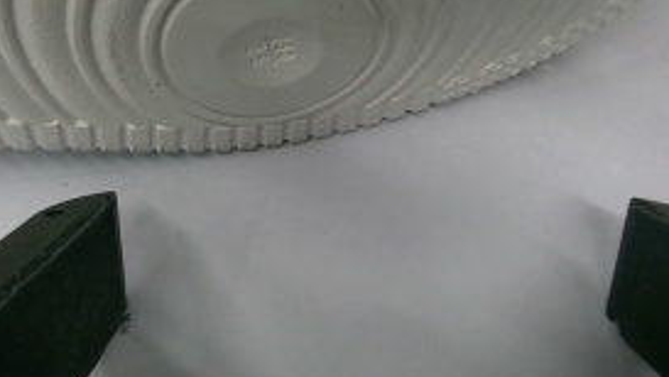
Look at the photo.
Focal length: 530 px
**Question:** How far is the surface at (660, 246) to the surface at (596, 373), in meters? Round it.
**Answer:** 0.03 metres

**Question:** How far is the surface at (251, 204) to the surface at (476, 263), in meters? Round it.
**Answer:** 0.05 metres

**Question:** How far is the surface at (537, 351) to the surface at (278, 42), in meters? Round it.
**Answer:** 0.07 metres

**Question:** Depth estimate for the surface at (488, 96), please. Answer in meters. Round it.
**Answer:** 0.12 metres

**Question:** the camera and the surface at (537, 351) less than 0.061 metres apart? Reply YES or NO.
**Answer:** NO

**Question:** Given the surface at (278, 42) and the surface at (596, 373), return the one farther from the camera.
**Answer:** The surface at (596, 373)

